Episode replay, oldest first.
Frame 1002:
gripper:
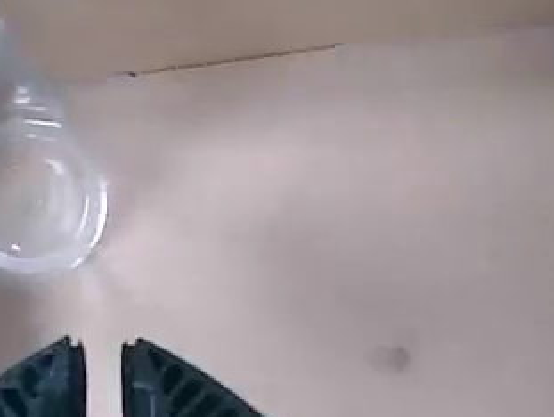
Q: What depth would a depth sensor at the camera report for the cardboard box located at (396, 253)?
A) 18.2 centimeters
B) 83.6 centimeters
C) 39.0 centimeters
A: A) 18.2 centimeters
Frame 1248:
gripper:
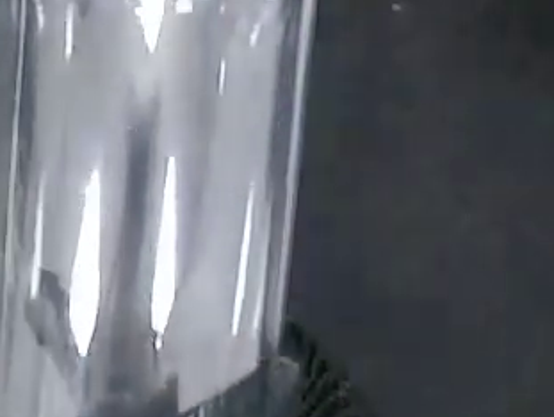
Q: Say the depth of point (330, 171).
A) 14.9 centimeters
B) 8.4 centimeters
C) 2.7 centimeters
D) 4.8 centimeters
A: A) 14.9 centimeters
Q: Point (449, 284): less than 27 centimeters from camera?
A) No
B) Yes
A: B) Yes
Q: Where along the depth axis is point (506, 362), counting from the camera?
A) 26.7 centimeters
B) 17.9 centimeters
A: B) 17.9 centimeters
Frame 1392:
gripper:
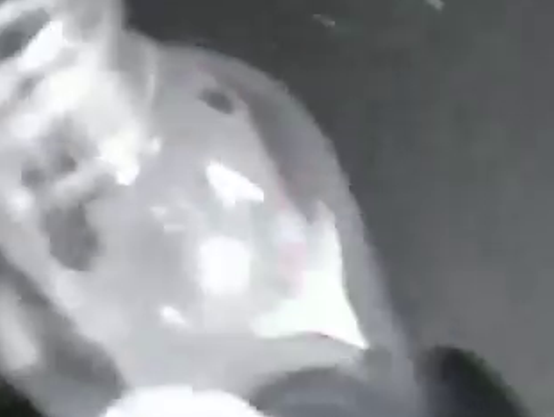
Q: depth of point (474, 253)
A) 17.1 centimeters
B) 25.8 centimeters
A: A) 17.1 centimeters
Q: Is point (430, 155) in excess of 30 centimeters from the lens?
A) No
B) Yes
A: A) No
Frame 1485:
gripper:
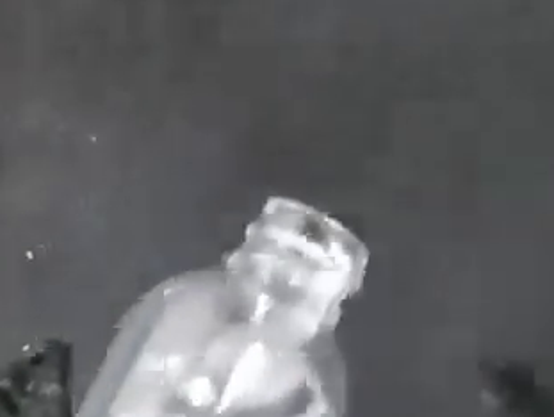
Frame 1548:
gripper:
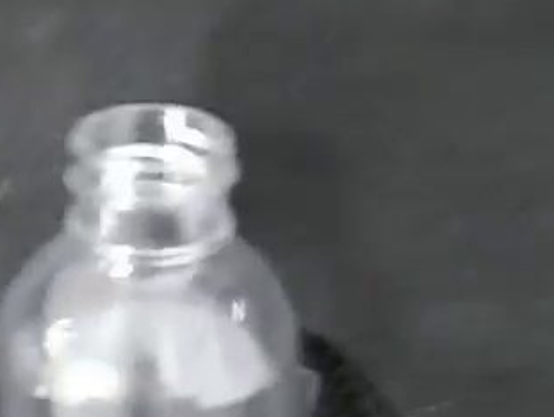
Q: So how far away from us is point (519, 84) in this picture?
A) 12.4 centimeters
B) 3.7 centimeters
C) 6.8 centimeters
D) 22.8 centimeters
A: A) 12.4 centimeters
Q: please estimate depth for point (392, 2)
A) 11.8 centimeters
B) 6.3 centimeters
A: A) 11.8 centimeters
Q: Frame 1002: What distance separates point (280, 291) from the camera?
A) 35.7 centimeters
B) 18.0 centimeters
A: B) 18.0 centimeters
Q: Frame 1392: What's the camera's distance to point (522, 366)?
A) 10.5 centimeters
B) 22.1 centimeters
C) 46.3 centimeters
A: B) 22.1 centimeters
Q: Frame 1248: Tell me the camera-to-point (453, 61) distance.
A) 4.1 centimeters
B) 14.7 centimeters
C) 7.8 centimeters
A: B) 14.7 centimeters
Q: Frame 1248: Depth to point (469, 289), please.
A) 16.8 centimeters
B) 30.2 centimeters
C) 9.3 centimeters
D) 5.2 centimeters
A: A) 16.8 centimeters
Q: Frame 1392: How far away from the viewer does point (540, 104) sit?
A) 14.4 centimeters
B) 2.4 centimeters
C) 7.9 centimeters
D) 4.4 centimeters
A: A) 14.4 centimeters
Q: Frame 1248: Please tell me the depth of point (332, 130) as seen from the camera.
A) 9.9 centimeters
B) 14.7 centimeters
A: B) 14.7 centimeters
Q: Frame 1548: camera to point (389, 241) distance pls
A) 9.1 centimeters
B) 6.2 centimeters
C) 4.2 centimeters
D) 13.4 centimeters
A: D) 13.4 centimeters
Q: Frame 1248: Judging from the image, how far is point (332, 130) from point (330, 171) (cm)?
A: 0.8 centimeters.
